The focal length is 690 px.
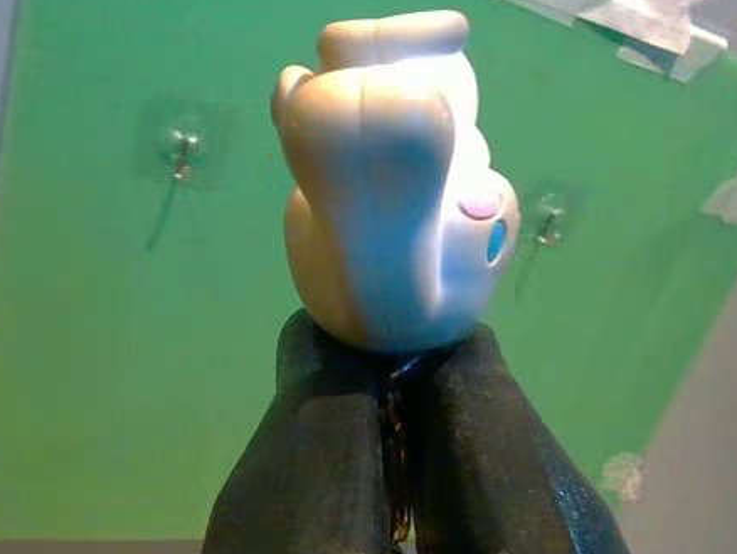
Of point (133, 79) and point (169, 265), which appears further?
point (169, 265)

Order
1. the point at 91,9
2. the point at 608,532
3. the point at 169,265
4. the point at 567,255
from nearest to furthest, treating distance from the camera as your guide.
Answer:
the point at 608,532 < the point at 91,9 < the point at 169,265 < the point at 567,255

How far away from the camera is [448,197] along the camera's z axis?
0.237 ft

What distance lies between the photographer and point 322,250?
7.4cm

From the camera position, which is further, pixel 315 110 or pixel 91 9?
pixel 91 9

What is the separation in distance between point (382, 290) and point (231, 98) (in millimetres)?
323

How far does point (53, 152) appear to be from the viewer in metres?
0.35

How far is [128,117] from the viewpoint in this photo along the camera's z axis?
1.161 ft

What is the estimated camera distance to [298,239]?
78 millimetres

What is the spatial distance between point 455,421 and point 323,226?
0.02 meters

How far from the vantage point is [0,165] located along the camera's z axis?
0.34m

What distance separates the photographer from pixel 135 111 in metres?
0.35

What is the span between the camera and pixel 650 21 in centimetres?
46.1

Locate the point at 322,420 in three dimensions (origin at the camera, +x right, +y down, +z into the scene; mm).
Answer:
(-5, 14, 68)

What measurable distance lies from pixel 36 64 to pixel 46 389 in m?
0.20

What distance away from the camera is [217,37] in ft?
1.16

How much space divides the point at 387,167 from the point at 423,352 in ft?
0.08

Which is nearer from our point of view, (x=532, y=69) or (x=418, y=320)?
(x=418, y=320)

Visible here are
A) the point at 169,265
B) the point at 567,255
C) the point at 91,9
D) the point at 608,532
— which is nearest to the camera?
the point at 608,532

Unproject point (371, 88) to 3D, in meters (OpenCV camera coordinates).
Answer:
(0.000, -0.018, 0.067)

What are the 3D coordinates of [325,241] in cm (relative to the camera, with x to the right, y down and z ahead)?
(-0.5, -0.4, 7.2)

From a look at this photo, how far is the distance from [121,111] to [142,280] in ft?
0.33

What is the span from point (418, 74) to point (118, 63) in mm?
312
